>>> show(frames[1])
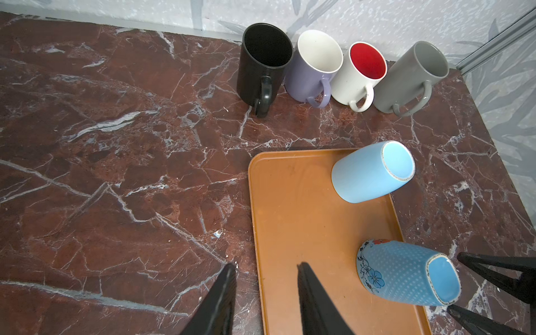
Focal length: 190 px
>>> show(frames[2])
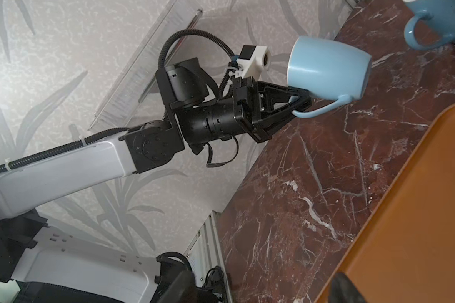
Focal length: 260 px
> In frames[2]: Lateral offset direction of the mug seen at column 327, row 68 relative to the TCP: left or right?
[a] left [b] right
b
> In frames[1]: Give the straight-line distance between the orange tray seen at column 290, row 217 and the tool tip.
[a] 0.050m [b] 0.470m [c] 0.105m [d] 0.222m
d
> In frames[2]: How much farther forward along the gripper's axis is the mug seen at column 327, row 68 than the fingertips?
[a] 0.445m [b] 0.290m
b
